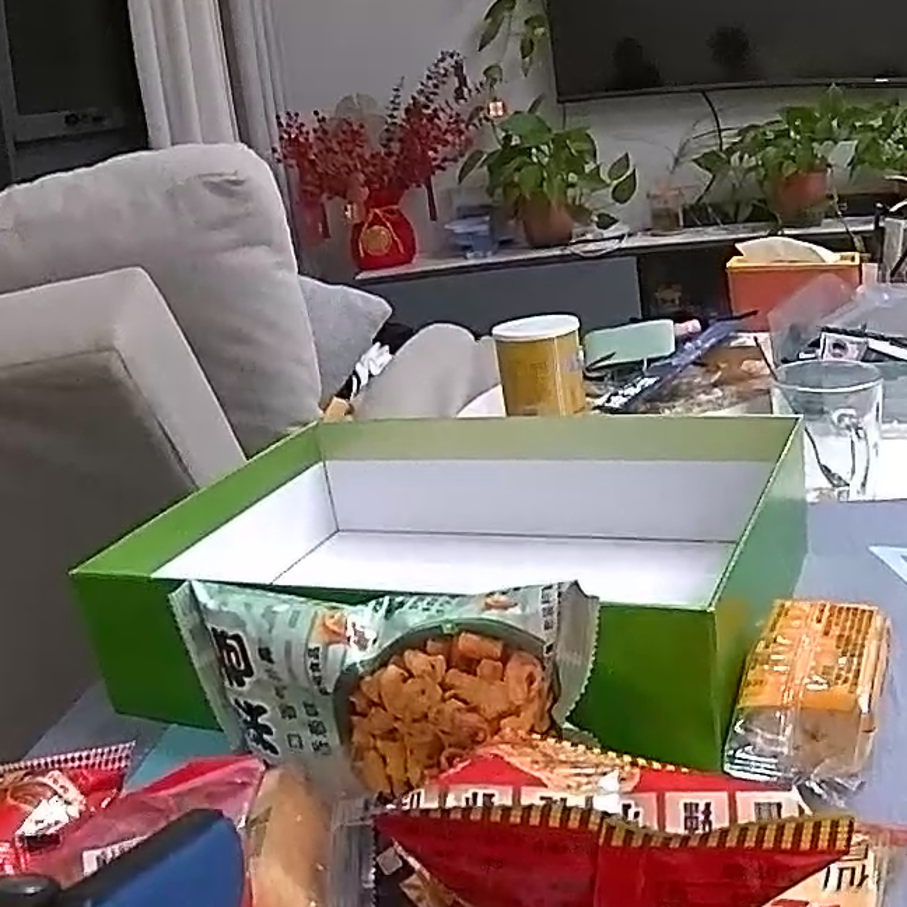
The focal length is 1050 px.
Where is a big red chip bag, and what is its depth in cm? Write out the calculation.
Pixel: (557, 841)
Endpoints: (386, 810), (784, 892)
Span in the image = √((784 - 386)² + (892 - 810)²) = 406 px
Actual span ≈ 8.3 cm
Distance from the camera = focal length × actual span / span in the image = 1050 × 8.3 / 406 = 21.5 cm
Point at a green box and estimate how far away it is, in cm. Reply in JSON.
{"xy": [675, 519], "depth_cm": 50.0}
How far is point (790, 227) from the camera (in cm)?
226.0
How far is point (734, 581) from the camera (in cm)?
33.2
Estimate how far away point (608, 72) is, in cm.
225.9
